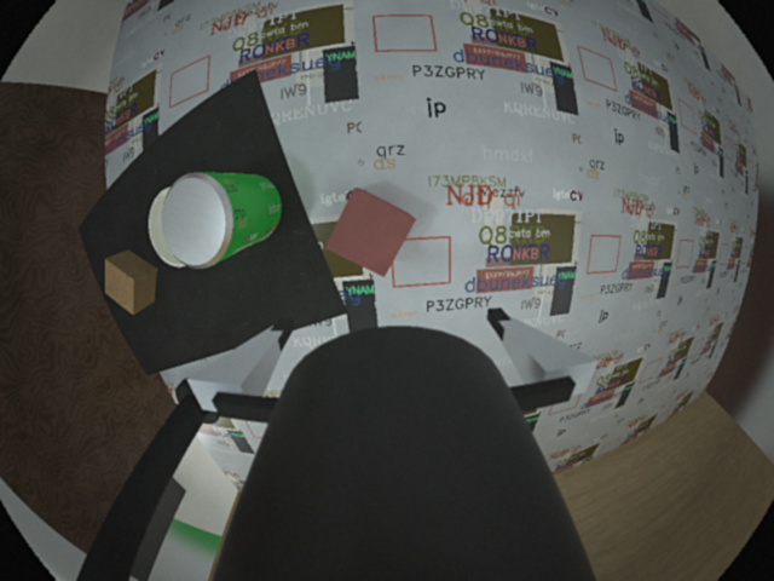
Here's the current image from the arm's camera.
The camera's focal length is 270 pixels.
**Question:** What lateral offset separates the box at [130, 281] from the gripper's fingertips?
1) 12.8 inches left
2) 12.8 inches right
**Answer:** 1

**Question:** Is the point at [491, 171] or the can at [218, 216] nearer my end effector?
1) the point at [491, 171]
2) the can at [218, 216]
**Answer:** 2

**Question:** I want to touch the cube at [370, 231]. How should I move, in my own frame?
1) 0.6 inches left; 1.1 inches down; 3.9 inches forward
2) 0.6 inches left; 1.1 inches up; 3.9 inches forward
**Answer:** 2

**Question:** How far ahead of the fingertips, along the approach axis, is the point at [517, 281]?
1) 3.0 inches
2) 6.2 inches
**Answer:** 2

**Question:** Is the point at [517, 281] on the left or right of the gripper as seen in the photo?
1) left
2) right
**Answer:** 2

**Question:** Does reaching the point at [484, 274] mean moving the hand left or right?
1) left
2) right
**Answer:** 2

